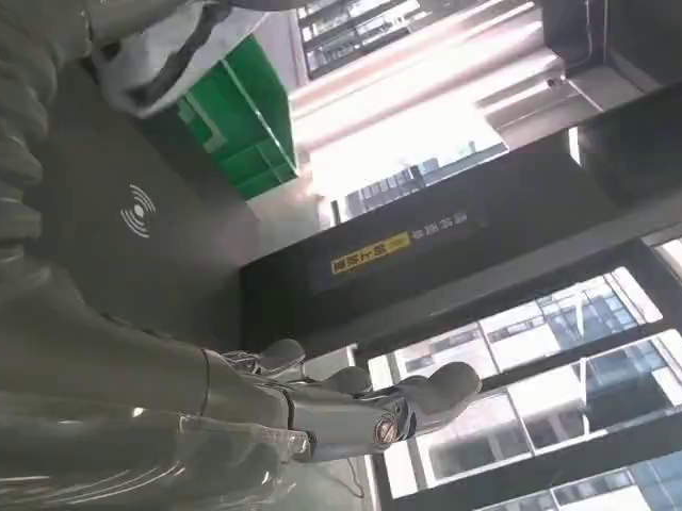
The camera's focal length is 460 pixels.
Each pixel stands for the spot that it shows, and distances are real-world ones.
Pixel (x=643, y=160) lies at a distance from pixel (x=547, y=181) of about 8.5cm.
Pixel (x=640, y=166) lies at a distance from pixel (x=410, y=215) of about 22.3cm.
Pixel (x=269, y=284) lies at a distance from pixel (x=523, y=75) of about 358.6cm.
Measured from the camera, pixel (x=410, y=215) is 50.3cm away.
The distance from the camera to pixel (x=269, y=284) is 53.4cm.
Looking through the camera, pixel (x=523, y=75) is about 347.6cm away.
